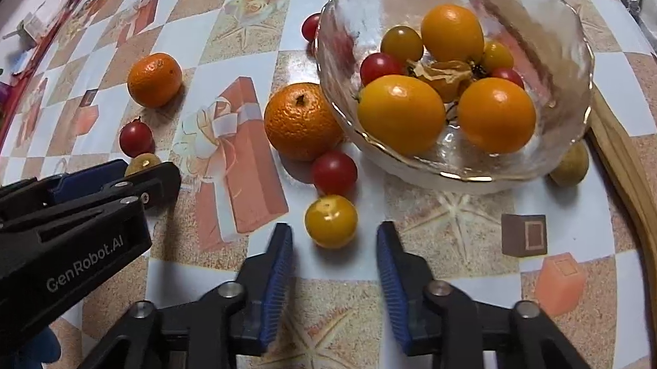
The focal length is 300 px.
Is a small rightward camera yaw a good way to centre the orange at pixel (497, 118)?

yes

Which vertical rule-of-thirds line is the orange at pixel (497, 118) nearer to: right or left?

right

